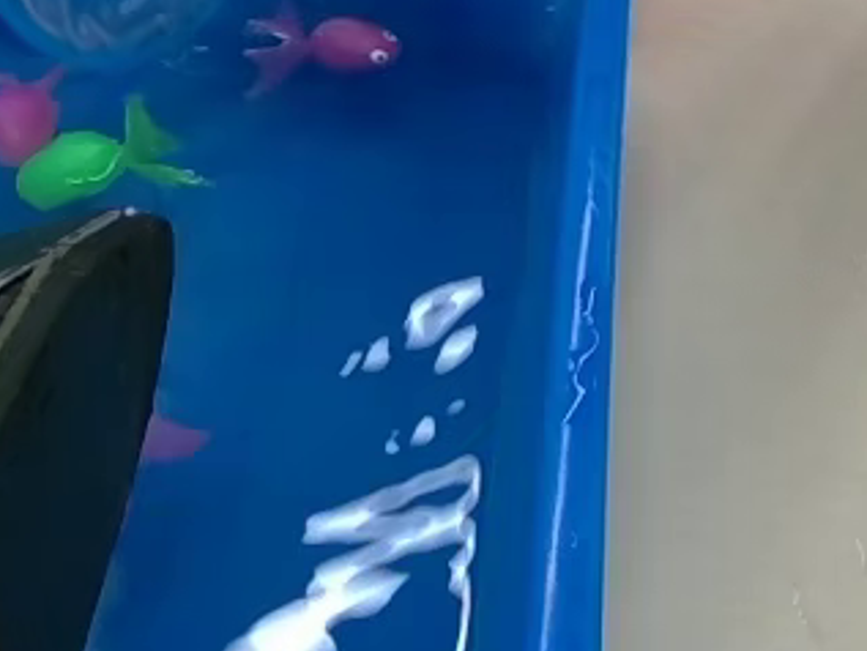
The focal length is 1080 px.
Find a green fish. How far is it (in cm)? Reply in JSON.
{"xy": [77, 168], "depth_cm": 23.8}
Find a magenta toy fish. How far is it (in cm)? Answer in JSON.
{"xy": [345, 45], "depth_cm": 27.2}
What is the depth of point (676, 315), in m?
0.24
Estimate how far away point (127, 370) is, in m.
0.09
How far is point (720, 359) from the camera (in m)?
0.23
